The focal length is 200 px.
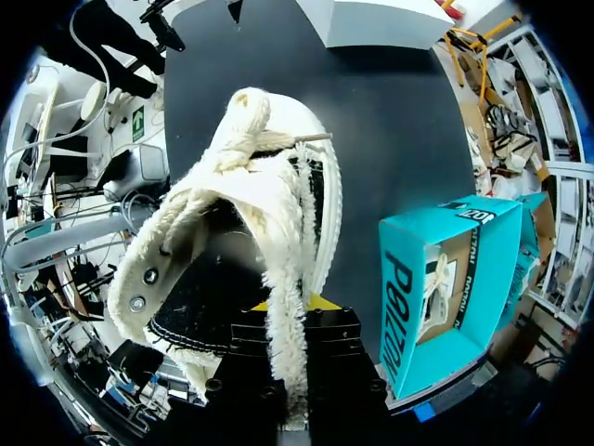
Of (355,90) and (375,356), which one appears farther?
(375,356)

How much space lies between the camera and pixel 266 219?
79 millimetres

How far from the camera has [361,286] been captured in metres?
0.37

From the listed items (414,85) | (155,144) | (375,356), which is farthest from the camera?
(155,144)

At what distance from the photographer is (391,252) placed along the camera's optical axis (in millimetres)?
301

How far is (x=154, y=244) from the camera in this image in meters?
0.08

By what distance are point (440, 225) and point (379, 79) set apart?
12.01 inches

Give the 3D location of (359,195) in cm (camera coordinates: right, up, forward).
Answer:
(11.3, 4.4, 33.8)

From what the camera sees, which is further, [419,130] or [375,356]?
[375,356]

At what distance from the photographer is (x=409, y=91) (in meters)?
0.30

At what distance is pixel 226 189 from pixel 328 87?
0.34 m

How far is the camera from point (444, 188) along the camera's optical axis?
0.33 meters

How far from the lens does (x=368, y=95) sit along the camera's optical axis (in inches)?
12.03

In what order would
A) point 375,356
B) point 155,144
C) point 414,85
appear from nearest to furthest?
point 414,85 → point 375,356 → point 155,144

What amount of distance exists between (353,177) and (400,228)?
125mm

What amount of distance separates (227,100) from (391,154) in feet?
1.08

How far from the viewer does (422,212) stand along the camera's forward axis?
310 mm

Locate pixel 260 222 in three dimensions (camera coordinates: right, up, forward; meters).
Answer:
(-0.015, -0.001, 0.079)

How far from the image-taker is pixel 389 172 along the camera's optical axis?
330 millimetres

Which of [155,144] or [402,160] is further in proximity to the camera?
[155,144]

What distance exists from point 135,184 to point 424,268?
1206 millimetres

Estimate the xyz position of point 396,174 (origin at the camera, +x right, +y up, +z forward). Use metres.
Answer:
(0.190, 0.087, 0.330)

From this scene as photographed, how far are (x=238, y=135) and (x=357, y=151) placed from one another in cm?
28.4
